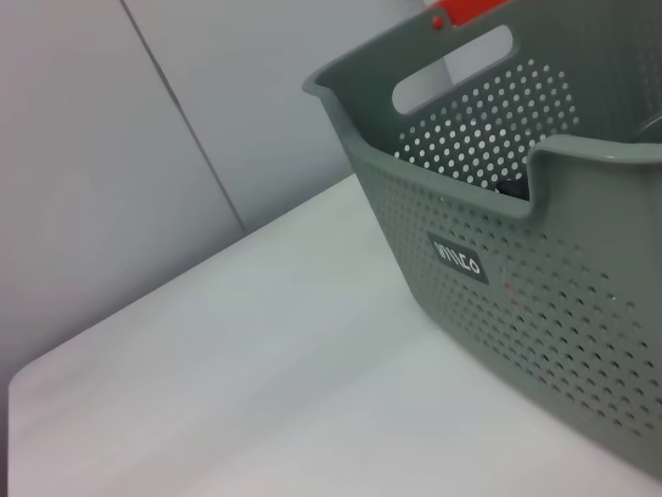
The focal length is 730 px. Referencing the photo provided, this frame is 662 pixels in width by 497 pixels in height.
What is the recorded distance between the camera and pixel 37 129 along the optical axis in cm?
75.1

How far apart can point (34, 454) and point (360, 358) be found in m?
0.298

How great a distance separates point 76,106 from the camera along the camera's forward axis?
2.495 feet

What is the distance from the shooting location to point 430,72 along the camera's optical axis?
903 millimetres

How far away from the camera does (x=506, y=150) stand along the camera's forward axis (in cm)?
59.8

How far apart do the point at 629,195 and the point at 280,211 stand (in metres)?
0.666

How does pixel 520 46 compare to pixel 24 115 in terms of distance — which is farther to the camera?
pixel 24 115

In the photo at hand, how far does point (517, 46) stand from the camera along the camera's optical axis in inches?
22.78

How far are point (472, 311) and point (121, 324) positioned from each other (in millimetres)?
465

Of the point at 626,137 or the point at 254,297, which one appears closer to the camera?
the point at 626,137

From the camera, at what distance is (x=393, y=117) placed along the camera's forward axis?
0.560m

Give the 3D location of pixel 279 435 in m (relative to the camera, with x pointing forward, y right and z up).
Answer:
(0.512, -0.036, -0.129)

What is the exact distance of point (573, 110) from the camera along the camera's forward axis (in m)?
0.602

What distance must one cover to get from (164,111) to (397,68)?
1.116ft

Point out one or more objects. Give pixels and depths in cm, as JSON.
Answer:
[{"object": "storage bin", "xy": [567, 307], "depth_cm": 33.3}]

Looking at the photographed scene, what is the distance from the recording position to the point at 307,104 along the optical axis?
2.840 ft

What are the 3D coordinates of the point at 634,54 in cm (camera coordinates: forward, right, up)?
(56.0, 22.9, 14.7)

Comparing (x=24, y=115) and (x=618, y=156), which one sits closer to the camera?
(x=618, y=156)
